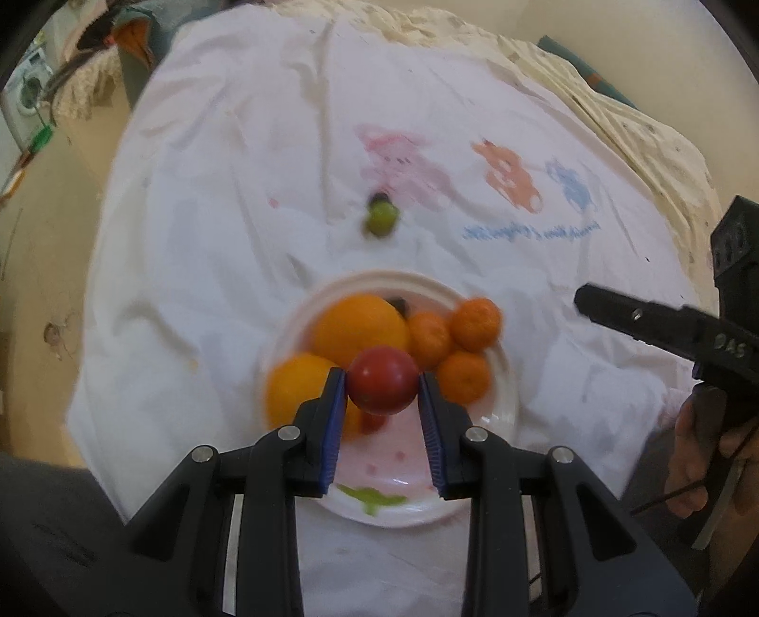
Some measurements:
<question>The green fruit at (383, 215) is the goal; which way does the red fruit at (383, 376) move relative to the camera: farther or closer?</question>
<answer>Farther</answer>
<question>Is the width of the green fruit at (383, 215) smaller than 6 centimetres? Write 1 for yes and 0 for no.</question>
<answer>1</answer>
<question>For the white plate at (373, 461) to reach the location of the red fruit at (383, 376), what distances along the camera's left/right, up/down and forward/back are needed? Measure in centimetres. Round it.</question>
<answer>Right: 1 centimetre, then up: 9 centimetres, then back: 8 centimetres</answer>
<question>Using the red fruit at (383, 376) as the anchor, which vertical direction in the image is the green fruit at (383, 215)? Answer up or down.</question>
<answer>Up</answer>
